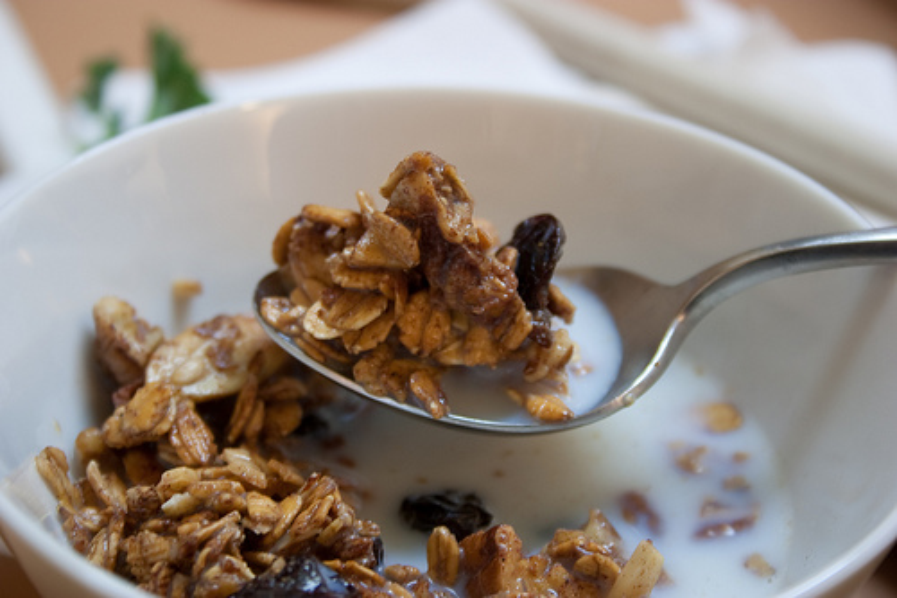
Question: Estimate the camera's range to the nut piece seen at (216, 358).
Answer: approximately 19.3 cm

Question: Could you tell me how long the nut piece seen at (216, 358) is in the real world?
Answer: approximately 1.7 cm

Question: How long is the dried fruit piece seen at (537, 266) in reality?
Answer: approximately 1.7 cm

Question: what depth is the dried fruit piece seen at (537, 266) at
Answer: approximately 18.6 cm

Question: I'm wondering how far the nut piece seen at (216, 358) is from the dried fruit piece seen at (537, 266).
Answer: approximately 4.5 cm

